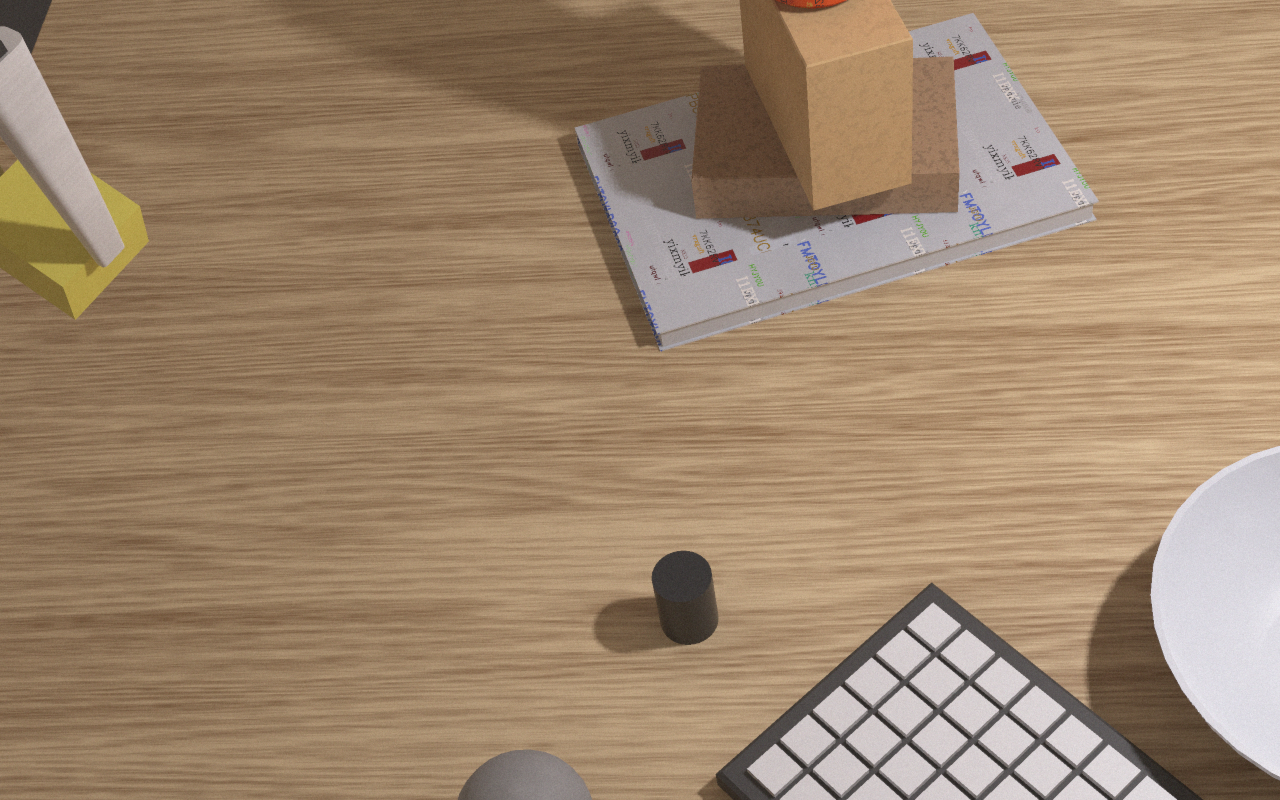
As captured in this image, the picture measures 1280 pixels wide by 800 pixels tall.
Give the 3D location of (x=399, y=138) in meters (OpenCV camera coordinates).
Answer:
(-0.138, -0.150, 0.997)

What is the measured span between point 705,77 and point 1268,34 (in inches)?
12.53

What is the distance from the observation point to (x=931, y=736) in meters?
0.711

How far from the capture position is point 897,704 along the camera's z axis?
722 mm

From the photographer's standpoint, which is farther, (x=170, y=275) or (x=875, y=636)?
(x=170, y=275)

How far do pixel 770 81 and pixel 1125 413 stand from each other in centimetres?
24.1

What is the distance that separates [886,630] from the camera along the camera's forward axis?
0.747 m

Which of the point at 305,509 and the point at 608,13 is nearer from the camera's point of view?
the point at 305,509

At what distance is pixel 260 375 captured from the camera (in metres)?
0.898

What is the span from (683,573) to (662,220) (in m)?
0.235

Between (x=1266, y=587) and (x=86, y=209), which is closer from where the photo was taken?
(x=86, y=209)

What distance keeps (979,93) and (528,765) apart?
46.5 centimetres

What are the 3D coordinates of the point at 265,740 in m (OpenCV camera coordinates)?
(-0.165, 0.150, 0.765)

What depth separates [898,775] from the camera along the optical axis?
2.304ft

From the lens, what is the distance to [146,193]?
993mm

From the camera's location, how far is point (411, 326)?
0.907 metres

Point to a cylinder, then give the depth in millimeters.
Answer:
(685,597), 743 millimeters

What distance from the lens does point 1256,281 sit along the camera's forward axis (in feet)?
2.821
